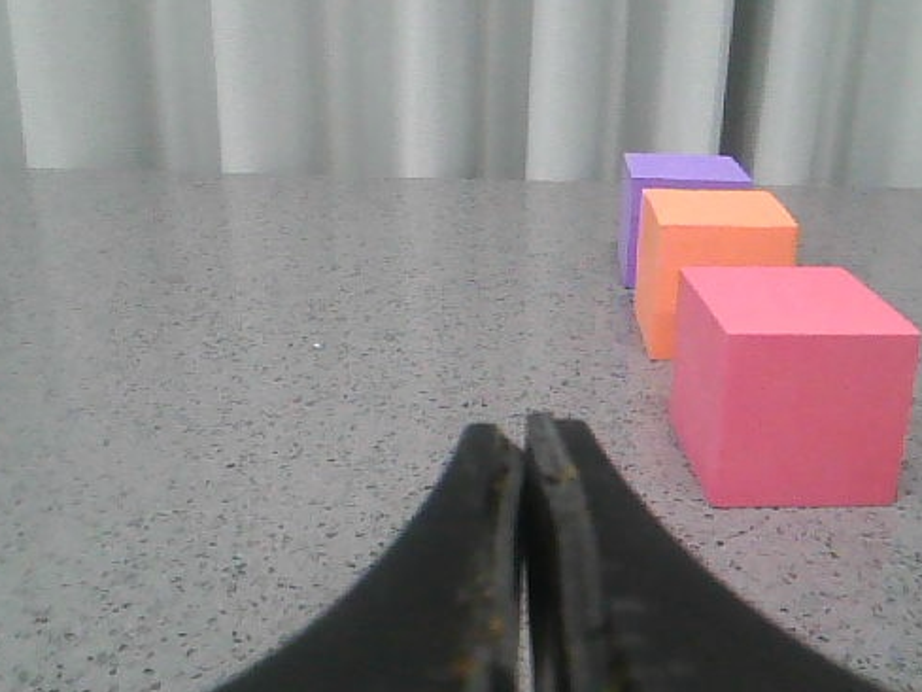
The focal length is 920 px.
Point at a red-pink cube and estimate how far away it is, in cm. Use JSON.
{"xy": [794, 360], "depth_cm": 28.3}
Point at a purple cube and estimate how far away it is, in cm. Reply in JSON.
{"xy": [647, 171], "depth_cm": 48.5}
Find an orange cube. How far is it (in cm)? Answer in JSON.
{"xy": [690, 227], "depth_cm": 38.5}
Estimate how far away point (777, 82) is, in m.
0.699
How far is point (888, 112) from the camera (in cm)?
72.8
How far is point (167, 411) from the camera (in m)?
0.352
